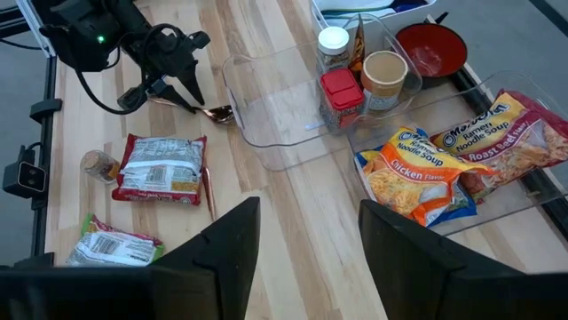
The camera sees point (313, 58) at a depth of 55.6 centimetres.
The distance from the camera to point (391, 43) is 42.9 centimetres.
From the lens, the bin at (532, 191) is about 40.7 centimetres away.
The direct distance between the bin at (532, 191) and point (391, 43) works out to 29.3 centimetres.
